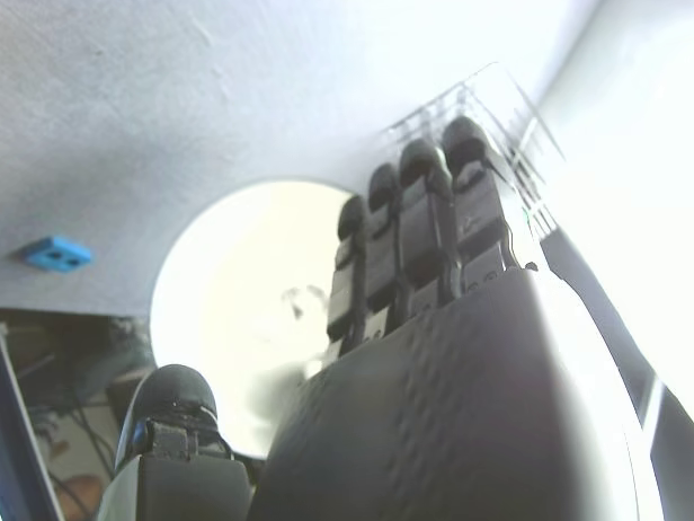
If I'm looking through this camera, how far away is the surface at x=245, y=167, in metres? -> approximately 0.319 metres
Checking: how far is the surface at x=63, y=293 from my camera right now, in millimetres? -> approximately 355 millimetres
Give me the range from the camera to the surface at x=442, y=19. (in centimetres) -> approximately 26.7 centimetres
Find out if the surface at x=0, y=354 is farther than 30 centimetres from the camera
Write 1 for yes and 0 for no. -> 1
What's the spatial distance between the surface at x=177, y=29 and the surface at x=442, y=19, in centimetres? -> approximately 17.9 centimetres
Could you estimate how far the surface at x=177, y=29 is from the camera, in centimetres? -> approximately 18.8 centimetres
